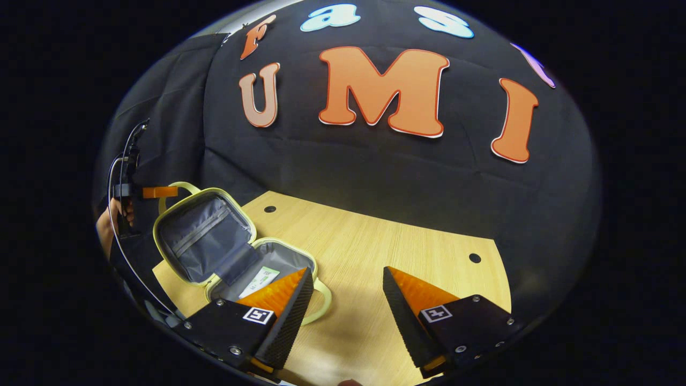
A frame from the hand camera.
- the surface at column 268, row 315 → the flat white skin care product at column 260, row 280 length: 0.385 m
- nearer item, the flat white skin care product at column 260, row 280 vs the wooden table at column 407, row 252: The flat white skin care product
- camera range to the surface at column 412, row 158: 0.471 m
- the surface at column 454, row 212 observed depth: 0.511 m
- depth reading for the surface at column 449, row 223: 0.547 m
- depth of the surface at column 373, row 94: 0.394 m
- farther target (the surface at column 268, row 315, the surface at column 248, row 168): The surface at column 248, row 168
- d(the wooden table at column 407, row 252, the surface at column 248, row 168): 0.864 m
